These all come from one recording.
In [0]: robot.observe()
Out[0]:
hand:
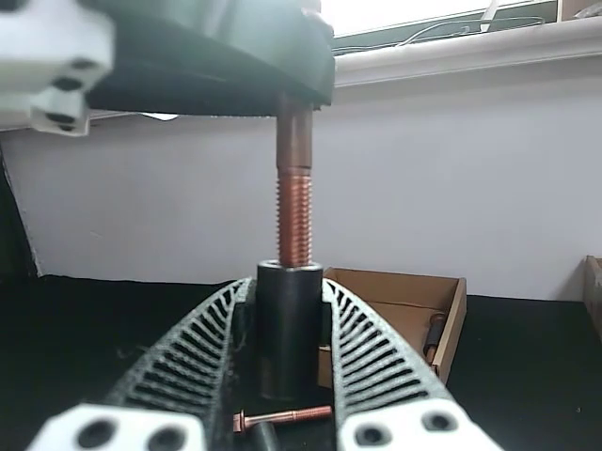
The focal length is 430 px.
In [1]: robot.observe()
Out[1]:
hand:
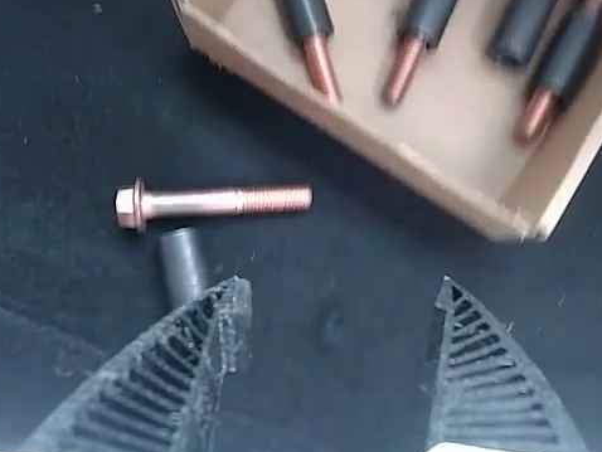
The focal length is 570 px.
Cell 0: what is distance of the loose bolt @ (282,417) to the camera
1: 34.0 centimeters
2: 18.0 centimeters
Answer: 1
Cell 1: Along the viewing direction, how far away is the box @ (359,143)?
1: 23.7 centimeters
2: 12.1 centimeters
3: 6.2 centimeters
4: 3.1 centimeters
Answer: 1
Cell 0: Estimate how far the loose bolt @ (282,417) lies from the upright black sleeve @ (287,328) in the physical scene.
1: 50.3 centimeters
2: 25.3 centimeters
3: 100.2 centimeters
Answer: 2
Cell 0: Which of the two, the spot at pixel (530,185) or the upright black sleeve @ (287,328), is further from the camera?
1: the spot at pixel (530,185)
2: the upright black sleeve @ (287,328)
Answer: 1
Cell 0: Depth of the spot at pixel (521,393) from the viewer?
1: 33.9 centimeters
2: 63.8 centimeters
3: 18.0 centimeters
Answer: 1
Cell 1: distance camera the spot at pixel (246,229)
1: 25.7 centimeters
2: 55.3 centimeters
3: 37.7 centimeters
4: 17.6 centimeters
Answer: 1
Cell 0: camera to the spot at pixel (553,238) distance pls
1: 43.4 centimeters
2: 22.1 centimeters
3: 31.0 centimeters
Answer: 1
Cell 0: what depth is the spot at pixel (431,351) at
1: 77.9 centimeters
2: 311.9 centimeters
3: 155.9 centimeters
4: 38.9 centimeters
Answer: 4
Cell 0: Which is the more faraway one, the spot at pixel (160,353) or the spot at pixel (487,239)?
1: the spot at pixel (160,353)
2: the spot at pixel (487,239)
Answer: 2
